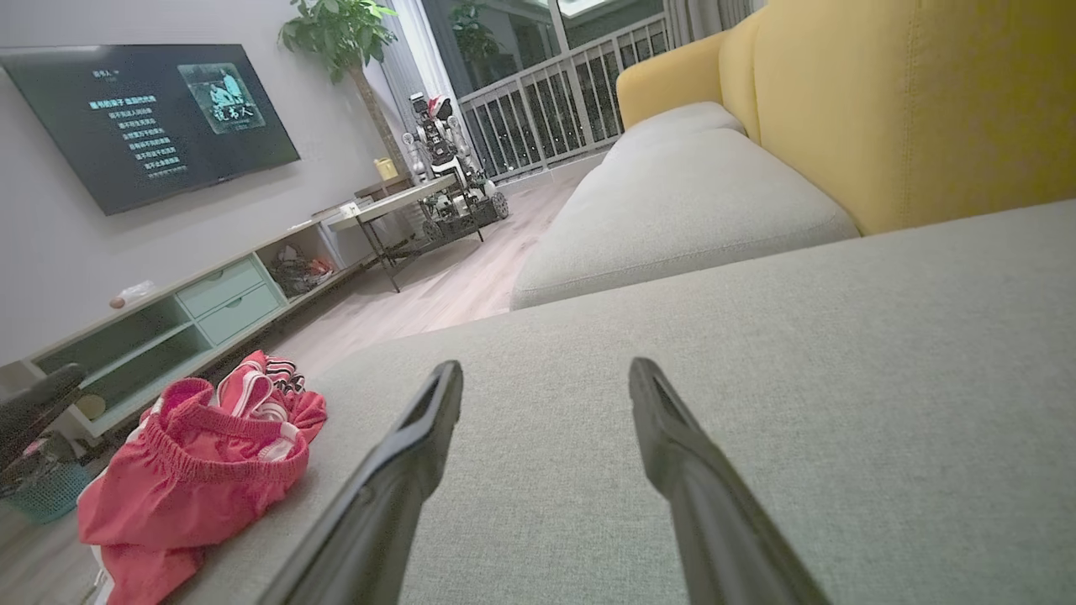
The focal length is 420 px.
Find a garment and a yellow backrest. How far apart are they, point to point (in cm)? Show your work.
Garment: pixel (207, 463), depth ~ 31.5 cm
Yellow backrest: pixel (913, 91), depth ~ 45.8 cm
Gap in the image plane ~ 79.1 cm
Depth gap = 45.8 - 31.5 = 14.3 cm
Straight-line distance = sqrt(gap in the image plane**2 + depth gap**2) = sqrt(79.1**2 + 14.3**2) = 80.4 cm
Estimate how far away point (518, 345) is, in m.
0.446
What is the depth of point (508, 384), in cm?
38.2
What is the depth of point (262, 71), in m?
2.709
